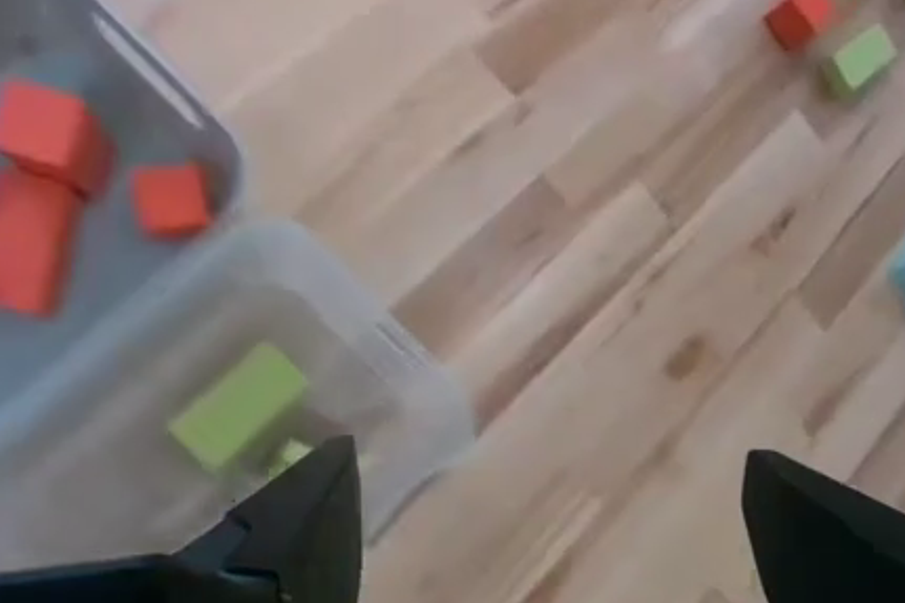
How long is the lime green block at pixel <232, 414> in reality? Use a full sentence.

From one end to the other, the lime green block at pixel <232, 414> is roughly 6.3 centimetres.

What's the range from the camera to the lime green block at pixel <232, 414>? Use a full sentence.

Looking through the camera, the lime green block at pixel <232, 414> is about 33.2 centimetres away.

Do you know how wide the lime green block at pixel <232, 414> is? Use a full sentence.

The width across the lime green block at pixel <232, 414> works out to 3.4 centimetres.

